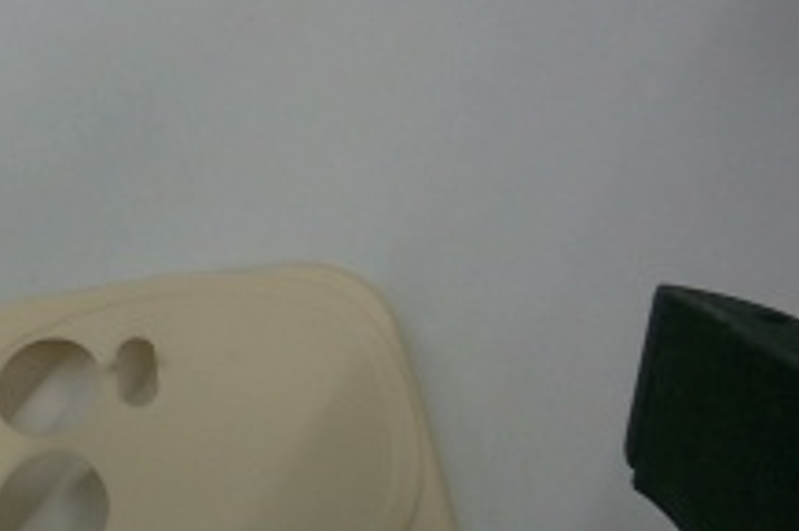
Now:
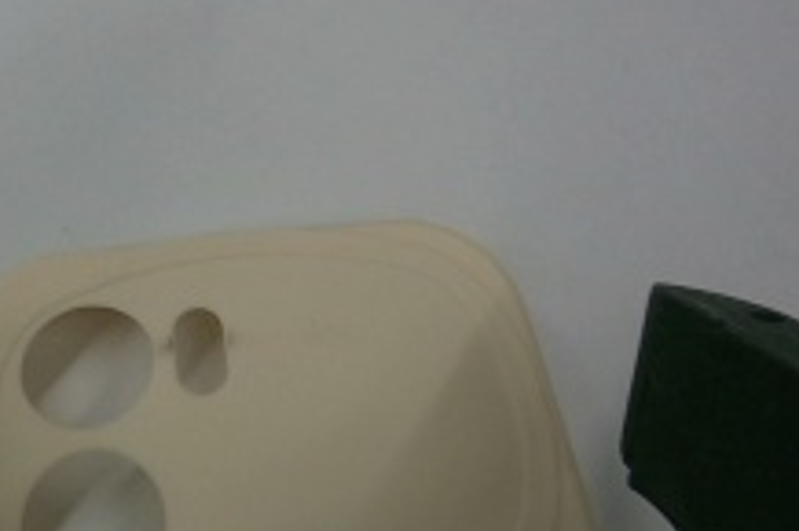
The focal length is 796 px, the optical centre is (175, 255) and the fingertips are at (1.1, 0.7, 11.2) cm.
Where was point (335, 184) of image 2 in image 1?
[256, 234]
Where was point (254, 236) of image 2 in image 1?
[184, 278]
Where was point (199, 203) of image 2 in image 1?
[144, 252]
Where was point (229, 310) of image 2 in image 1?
[162, 338]
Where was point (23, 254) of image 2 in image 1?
out of view
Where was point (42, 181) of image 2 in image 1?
[13, 236]
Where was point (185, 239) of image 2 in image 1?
[128, 282]
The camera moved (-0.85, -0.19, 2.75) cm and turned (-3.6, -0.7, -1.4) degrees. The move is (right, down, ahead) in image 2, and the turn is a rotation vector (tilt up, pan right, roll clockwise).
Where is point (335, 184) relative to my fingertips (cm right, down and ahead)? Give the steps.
Match in image 1: (256, 234)
Lens distortion: small
Corrected for the turn = (256, 234) rotated by (3.6, 0.7, 1.4) degrees = (267, 186)
Parallax in x = 267 − 335 = -68 px
Pixels from centre = 267 − 175 = 92 px
Depth = (focal length × move right − pixels from centre × move ahead) / parallax = (796 × (-0.85) − 92 × 2.75) / (-68) = (-676.6 − 253) / (-68) = -929.6 / (-68) = 13.7 cm
Right of the camera = (x − centre x) × depth / focal length = (335 − 175) × 13.7 / 796 = 2.8 cm
Down from the camera = (y − centre y) × depth / focal length = (184 − 255) × 13.7 / 796 = -1.2 cm
From the fingertips = (right, down, depth) − fingertips = (2.8, -1.2, 13.7) − (1.1, 0.7, 11.2) = (1.7, -1.9, 2.5) cm
Between the fingers? no
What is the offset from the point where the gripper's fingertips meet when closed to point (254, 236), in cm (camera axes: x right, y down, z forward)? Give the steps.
Match in image 1: (184, 278)
Lens distortion: small
Corrected for the turn = (184, 278) rotated by (3.6, 0.7, 1.4) degrees = (194, 228)
Parallax in x = 194 − 254 = -60 px
Pixels from centre = 194 − 175 = 19 px
Depth = (focal length × move right − pixels from centre × move ahead) / parallax = (796 × (-0.85) − 19 × 2.75) / (-60) = (-676.6 − 52.25) / (-60) = -728.85 / (-60) = 12.1 cm
Right of the camera = (x − centre x) × depth / focal length = (254 − 175) × 12.1 / 796 = 1.2 cm
Down from the camera = (y − centre y) × depth / focal length = (236 − 255) × 12.1 / 796 = -0.3 cm
From the fingertips = (right, down, depth) − fingertips = (1.2, -0.3, 12.1) − (1.1, 0.7, 11.2) = (0.1, -1.0, 0.9) cm
Between the fingers? maybe
